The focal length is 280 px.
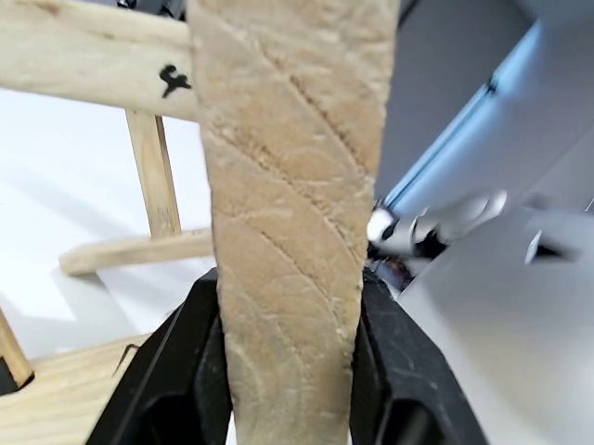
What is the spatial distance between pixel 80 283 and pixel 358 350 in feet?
1.059

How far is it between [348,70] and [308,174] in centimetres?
1.9

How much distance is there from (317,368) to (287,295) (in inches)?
0.77

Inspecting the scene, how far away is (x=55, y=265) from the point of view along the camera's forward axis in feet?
0.927

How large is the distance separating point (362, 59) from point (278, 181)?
0.026m

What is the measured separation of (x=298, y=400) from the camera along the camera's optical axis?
67 millimetres

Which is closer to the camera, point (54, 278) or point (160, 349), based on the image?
point (160, 349)

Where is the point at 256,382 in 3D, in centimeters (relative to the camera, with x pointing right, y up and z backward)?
(-0.9, -3.2, -6.5)

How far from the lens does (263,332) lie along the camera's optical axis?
0.200 ft

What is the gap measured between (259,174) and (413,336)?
0.045 meters

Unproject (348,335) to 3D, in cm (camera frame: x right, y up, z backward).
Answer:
(1.1, -2.0, -6.2)

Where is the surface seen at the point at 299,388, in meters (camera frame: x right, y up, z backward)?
(0.001, -0.034, -0.066)

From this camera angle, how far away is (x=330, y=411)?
0.068 meters

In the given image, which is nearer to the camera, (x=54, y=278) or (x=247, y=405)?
(x=247, y=405)

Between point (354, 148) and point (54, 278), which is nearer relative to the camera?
point (354, 148)

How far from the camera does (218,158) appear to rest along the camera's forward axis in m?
0.053

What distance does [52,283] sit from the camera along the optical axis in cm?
26.7

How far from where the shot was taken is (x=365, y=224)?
5.6 cm

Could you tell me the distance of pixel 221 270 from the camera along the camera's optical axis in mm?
58

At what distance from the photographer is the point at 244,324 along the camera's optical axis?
60 mm
